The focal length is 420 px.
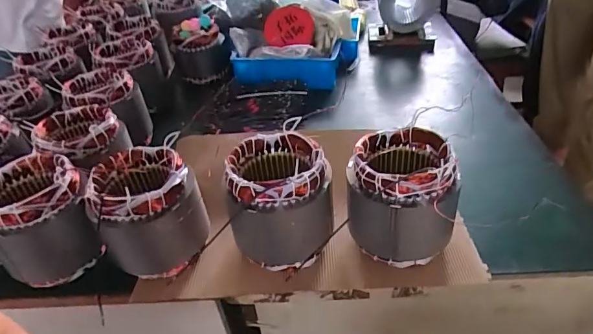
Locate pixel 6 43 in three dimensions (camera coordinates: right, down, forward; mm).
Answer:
(-847, -360, 1235)

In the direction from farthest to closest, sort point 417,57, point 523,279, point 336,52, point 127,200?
point 417,57 > point 336,52 > point 523,279 > point 127,200

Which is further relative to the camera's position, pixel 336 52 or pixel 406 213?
pixel 336 52

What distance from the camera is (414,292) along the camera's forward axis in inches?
24.64

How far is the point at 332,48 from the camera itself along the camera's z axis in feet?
3.858

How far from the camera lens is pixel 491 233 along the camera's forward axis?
0.682 meters

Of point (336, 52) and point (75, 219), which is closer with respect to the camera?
point (75, 219)

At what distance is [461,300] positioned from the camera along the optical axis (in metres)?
0.638

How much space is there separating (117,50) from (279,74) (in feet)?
1.381

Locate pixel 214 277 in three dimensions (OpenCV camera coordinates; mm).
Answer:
(-123, 166, 635)

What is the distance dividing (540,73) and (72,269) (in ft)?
7.142

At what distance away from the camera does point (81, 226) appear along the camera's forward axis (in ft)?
2.178

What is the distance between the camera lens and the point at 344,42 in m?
1.234

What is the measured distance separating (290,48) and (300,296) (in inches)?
26.14

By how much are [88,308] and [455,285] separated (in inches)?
22.12

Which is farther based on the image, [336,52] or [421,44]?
[421,44]

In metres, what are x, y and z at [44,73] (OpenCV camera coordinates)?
(-0.604, -0.224, 1.014)

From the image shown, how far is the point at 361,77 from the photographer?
1187 millimetres

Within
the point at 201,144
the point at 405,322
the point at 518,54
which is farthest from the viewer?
the point at 518,54

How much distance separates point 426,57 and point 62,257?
1.096 m

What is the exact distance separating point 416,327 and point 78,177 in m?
0.596

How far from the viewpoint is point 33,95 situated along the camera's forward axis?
3.081ft

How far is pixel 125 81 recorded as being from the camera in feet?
2.954
